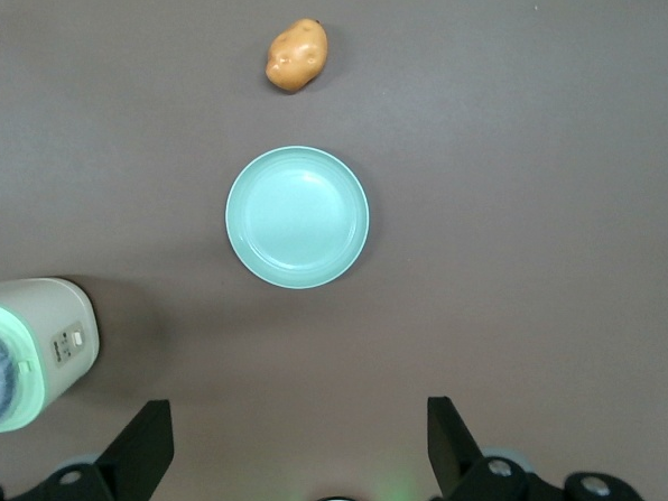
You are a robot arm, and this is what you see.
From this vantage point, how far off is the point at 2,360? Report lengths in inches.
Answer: It's roughly 19.2 in from the lens.
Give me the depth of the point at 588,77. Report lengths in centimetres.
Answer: Approximately 58.3 cm.
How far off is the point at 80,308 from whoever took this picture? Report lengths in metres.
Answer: Somewhere near 0.605 m.
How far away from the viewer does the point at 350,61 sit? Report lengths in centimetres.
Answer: It's roughly 58.0 cm from the lens.
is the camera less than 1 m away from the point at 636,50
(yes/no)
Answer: yes
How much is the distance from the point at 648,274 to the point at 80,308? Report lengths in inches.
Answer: Roughly 32.5 in.
